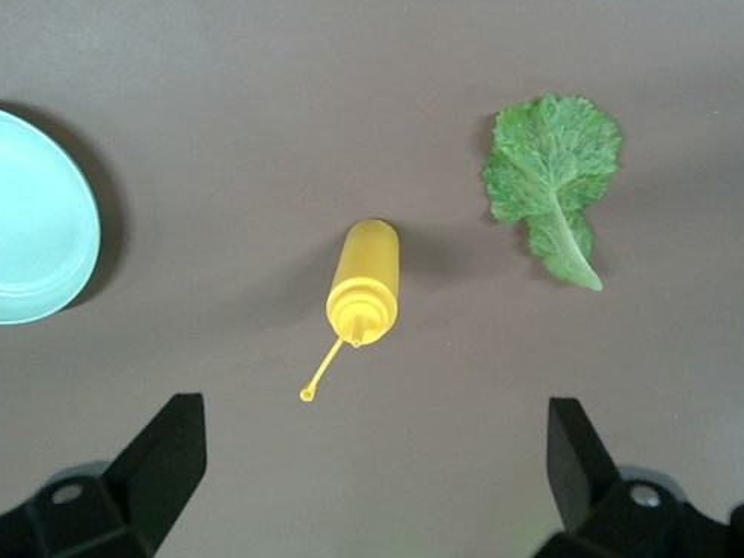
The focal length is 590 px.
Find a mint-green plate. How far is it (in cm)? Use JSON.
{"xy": [15, 211], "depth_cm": 51.0}
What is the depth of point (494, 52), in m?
0.48
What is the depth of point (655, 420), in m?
0.58
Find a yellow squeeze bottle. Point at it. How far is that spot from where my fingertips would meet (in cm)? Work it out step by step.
Where the fingertips would meet: pixel (381, 411), depth ≈ 16.4 cm
Yellow squeeze bottle: pixel (361, 305), depth ≈ 38.0 cm
Forward = object depth - fingertip depth = 38.0 - 16.4 = 21.6 cm
Right of the fingertips ≈ -2.7 cm
Down from the fingertips ≈ 1.0 cm
Straight-line distance = sqrt(forward^2 + right^2 + down^2) = sqrt(21.6^2 + (-2.7)^2 + 1.0^2) = 21.8 cm
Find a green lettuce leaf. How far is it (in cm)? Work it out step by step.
Location: (553, 162)
Edge pixels: (538, 256), (561, 96)
Size in the image = sqrt((561 - 538)^2 + (256 - 96)^2) = 162 px
True size ≈ 13.8 cm
Distance from the camera = focal length * true size / size in the image = 590 * 13.8 / 162 = 50.3 cm
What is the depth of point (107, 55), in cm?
47.8
